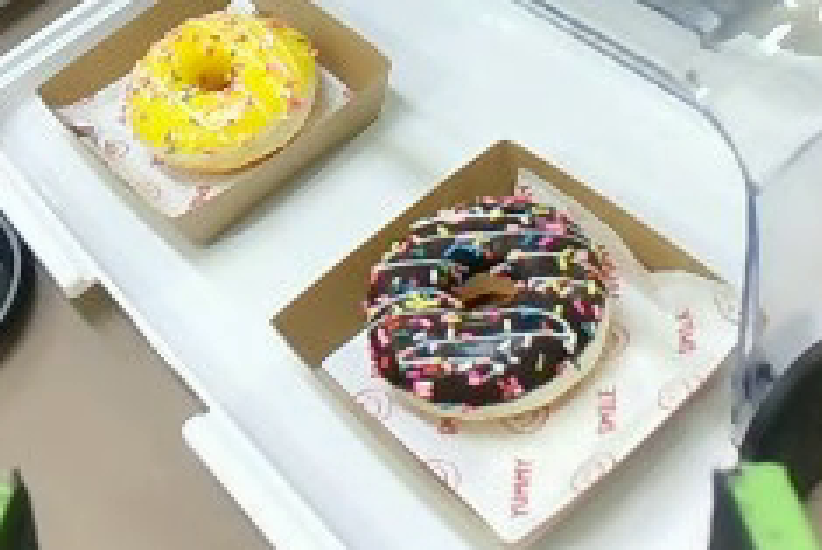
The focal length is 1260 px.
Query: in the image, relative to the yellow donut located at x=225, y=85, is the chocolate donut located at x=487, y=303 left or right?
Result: Right.
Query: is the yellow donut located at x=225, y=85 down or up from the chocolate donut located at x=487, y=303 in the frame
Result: Up.
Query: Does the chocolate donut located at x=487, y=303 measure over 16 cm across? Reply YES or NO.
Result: NO.
